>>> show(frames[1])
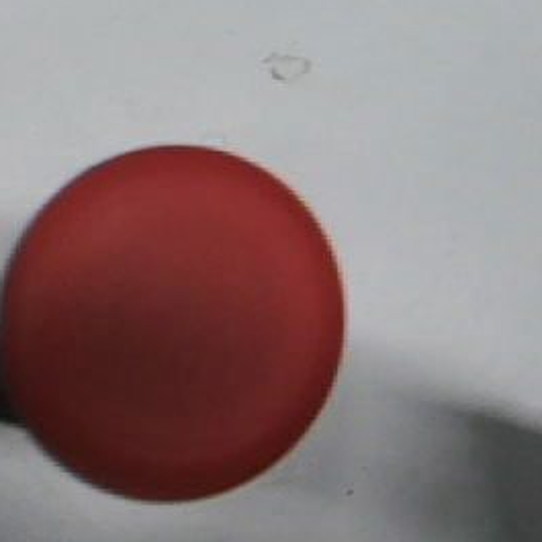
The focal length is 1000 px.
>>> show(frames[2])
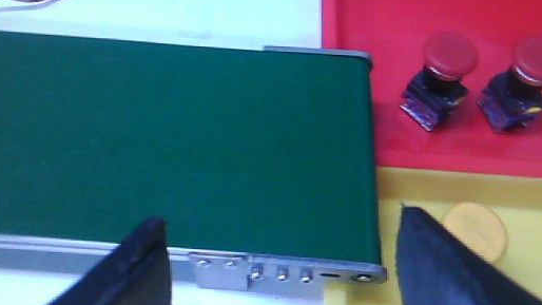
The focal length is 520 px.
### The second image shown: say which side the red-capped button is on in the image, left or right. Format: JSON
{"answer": "right"}

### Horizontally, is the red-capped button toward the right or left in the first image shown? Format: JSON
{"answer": "left"}

